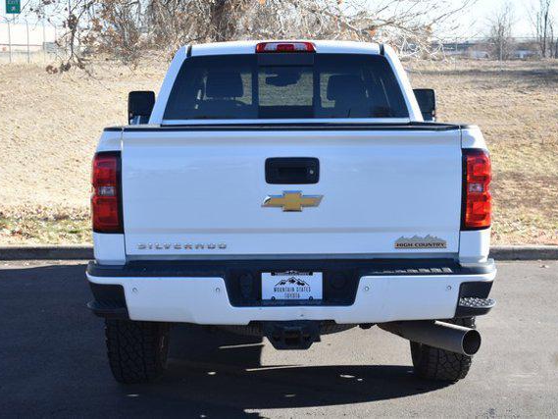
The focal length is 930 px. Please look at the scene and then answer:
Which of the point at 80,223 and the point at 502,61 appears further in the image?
the point at 502,61

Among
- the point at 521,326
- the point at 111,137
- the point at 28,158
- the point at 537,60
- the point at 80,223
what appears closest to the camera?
the point at 111,137

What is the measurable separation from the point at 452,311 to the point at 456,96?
29.3m

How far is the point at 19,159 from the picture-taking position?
21.9 meters

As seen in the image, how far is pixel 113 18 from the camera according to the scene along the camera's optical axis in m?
13.0

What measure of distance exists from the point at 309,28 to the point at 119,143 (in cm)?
862

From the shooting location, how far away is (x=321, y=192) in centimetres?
479

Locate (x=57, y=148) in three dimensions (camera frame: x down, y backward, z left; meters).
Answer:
(-1.55, -23.70, 5.65)

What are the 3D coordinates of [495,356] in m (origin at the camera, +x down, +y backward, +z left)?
(1.03, -6.47, -1.51)

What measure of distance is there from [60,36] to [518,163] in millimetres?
11530

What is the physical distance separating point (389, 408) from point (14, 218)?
855 centimetres

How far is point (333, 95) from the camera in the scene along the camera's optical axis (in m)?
6.54

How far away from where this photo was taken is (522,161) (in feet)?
70.0

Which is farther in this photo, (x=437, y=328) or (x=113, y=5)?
(x=113, y=5)

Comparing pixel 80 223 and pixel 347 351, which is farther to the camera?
pixel 80 223

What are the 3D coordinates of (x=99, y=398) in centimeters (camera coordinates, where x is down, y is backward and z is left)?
(112, -551, 106)

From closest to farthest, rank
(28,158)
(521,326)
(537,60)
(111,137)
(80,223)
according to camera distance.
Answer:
(111,137), (521,326), (80,223), (28,158), (537,60)

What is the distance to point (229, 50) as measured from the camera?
21.6 feet

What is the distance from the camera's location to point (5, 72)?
3401cm

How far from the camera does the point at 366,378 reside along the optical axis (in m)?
5.96

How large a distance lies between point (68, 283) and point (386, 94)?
416cm

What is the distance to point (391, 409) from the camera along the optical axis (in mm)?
5287

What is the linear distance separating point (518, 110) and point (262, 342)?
82.5 ft
